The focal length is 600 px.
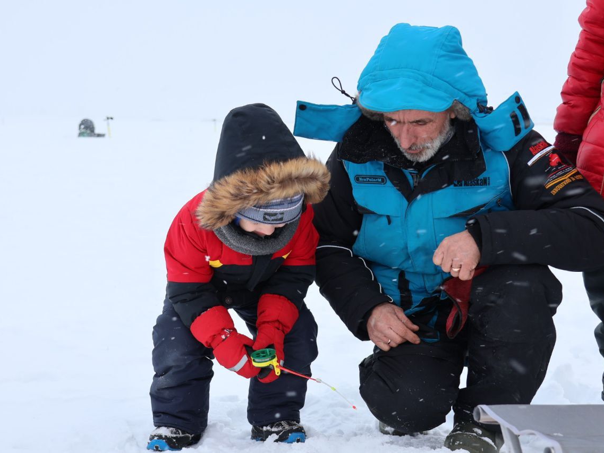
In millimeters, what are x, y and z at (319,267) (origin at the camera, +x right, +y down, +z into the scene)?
(68, 160, 2322)

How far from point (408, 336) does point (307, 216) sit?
0.59 metres

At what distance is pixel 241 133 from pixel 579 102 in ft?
4.27

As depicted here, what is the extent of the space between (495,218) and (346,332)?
5.48 ft

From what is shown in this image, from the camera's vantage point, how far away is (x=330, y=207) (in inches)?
90.6

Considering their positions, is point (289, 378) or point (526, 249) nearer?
point (526, 249)

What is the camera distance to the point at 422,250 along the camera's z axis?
2.14 m

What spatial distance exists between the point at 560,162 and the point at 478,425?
0.91 metres

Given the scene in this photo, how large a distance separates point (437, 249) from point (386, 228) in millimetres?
307

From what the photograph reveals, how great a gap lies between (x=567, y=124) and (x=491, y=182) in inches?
21.9

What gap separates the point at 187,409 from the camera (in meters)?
2.11

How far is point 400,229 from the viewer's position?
7.04 feet

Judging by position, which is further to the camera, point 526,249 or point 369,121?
point 369,121

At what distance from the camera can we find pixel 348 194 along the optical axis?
88.9 inches

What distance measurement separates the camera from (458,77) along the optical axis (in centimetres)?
198

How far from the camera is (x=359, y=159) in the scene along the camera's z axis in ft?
7.11

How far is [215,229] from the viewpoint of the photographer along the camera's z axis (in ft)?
6.80

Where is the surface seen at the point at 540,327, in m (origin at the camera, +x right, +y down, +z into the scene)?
(0.75, 0.32, 1.89)

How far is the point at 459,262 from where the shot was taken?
6.12ft

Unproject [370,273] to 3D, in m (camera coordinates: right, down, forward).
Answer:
(0.26, 0.18, 2.25)
